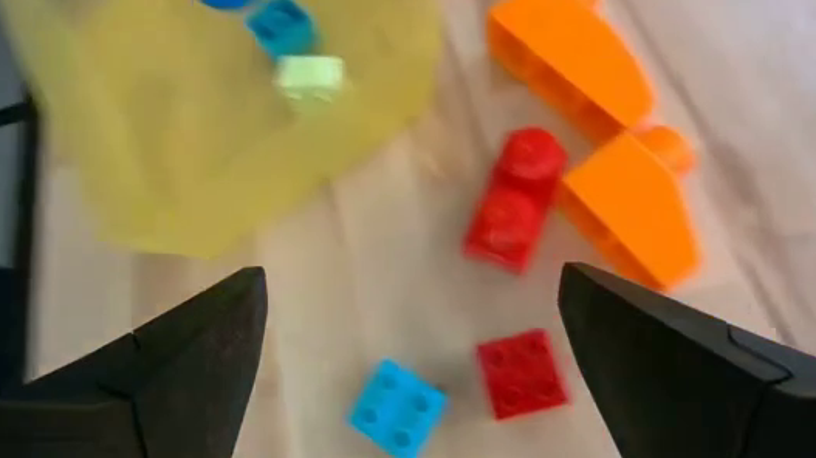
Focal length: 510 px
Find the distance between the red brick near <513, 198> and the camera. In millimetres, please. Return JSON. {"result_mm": 218}
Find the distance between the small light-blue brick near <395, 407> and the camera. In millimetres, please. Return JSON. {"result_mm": 213}
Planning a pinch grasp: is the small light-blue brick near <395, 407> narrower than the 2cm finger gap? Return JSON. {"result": false}
